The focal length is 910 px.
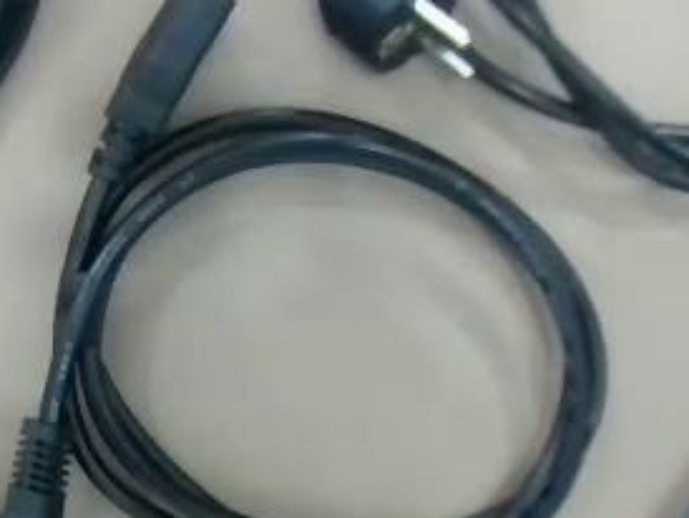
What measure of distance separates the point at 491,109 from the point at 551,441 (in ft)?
0.33

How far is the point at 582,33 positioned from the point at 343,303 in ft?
0.38

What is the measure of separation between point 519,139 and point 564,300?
0.05m

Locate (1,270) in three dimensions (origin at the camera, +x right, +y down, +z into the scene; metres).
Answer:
(-0.098, 0.002, 0.250)

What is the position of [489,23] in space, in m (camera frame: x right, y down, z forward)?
(0.046, -0.073, 0.277)

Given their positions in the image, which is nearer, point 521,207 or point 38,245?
point 38,245

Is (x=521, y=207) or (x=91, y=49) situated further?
(x=521, y=207)

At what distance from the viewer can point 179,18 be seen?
0.24m

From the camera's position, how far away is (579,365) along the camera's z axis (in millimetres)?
267

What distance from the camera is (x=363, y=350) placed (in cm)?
26.9

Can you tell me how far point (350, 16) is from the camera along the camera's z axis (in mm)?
244

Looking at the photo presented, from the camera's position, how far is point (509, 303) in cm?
27.8

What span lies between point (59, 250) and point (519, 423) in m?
0.15

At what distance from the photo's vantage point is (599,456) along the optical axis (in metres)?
0.28

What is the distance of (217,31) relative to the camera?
24.4cm

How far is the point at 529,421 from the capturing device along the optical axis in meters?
0.28

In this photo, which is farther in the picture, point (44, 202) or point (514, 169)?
point (514, 169)

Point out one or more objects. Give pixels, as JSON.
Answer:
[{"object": "power cable", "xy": [76, 328]}]
